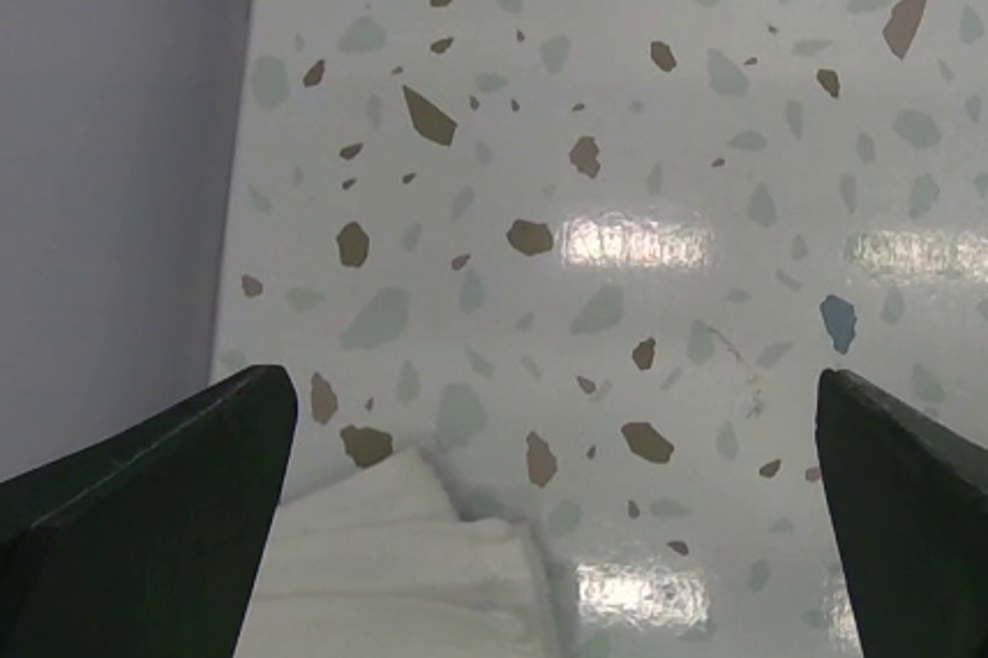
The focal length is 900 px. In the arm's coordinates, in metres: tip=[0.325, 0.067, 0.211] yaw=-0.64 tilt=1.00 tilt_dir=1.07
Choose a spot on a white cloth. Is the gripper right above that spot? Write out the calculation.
White cloth: at (398, 647)
Going straight down, the gripper lands at: (681, 377)
Error right in the picture ≈ -0.100 m
Error up in the picture ≈ -0.097 m
Picture right, in the arm's axes = (cos(yaw), sin(yaw)) = (cos(-0.64), sin(-0.64)) = (0.802, -0.597)
Picture up, in the arm's axes = (-sin(yaw), cos(yaw)) = (0.597, 0.802)
Move = error right × picture right + error up × picture up = -0.100 × (0.802, -0.597) + (-0.097) × (0.597, 0.802) = (-0.138, -0.018) m
Goal = tip + move = (0.325, 0.067) + (-0.138, -0.018) = (0.187, 0.049) m
Distance to move = √((-0.138)² + (-0.018)²) = 0.139 m
Lined up (within 0.02 m)? 0.139 ≥ 0.02, so no
